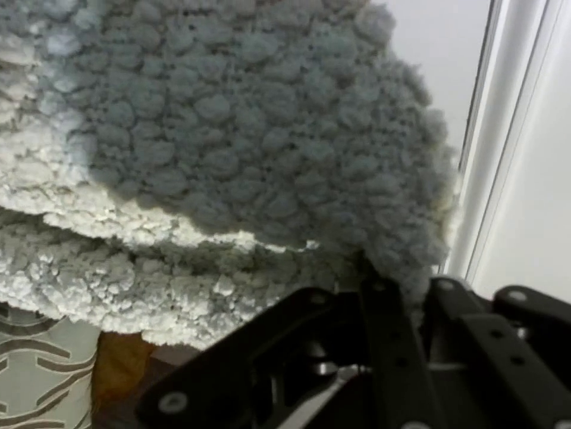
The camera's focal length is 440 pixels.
From the lens, point [490, 305] is about 0.121 meters away.
Point [386, 271] and point [546, 180] sit about 0.675 meters from each other.
The estimated depth of point [386, 271] from the camera is 0.126 meters.
By my estimate, point [491, 186] is 0.726 meters from the camera.
The camera is separated from point [519, 49] by 0.584 meters.
The segment joining point [545, 238] and point [419, 357] has a length of 0.776 meters.
Point [491, 186] and point [490, 305] are 0.676 meters apart.
